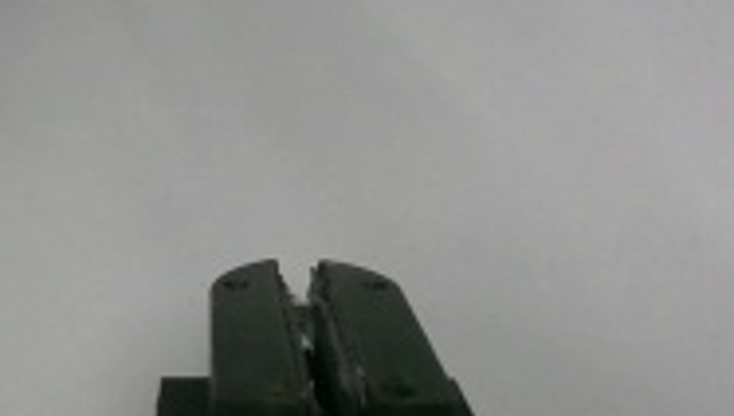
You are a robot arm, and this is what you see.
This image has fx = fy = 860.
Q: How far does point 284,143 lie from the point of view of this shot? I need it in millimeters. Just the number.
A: 140
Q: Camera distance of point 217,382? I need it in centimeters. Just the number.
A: 7.6
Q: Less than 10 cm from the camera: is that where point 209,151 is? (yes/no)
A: No
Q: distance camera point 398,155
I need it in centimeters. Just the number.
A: 13.9
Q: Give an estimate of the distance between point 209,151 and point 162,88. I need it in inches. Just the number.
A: 0.7
